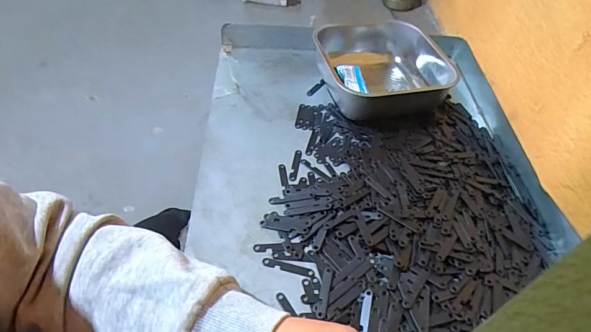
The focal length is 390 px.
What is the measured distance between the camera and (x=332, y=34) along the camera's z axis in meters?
0.586

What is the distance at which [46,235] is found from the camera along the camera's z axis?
303 mm

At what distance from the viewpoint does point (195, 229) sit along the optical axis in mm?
407

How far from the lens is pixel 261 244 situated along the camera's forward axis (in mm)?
399

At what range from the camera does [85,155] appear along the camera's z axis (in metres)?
1.709

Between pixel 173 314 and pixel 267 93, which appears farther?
pixel 267 93

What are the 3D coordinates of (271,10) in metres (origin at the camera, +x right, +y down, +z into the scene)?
(-0.147, -0.958, 2.396)

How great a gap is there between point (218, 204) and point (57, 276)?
16.9cm

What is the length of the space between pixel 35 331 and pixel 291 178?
0.915ft

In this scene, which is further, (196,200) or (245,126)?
(245,126)

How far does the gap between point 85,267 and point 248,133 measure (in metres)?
0.266

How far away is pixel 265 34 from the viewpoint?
620 mm

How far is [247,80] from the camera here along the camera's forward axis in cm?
58.2

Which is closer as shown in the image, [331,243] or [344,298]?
[344,298]

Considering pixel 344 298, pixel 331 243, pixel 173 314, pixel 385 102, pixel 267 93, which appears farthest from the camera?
pixel 267 93

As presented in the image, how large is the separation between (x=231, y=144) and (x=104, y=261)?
22.6cm

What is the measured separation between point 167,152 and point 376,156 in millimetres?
1422

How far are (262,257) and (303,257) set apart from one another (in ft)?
0.137

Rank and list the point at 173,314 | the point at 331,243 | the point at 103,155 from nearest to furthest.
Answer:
the point at 173,314
the point at 331,243
the point at 103,155

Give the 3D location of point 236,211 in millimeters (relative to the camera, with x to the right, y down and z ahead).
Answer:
(-64, 49, 423)

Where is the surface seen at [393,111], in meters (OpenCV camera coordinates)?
(0.129, -0.071, 0.513)

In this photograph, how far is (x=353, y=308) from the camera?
1.181ft

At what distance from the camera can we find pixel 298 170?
0.471m
